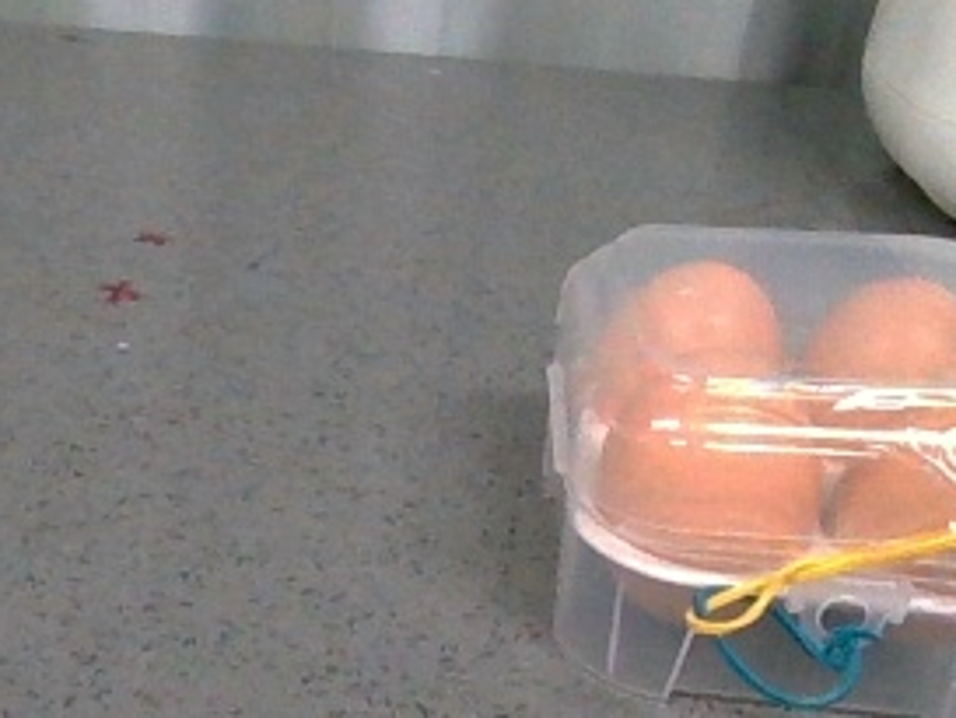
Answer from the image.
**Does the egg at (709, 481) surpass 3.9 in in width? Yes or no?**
No

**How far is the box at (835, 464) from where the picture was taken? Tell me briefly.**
Estimated at 10.1 in.

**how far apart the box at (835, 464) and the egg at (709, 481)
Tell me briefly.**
About 1.0 in.

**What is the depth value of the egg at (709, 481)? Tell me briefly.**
10.0 in from the camera.

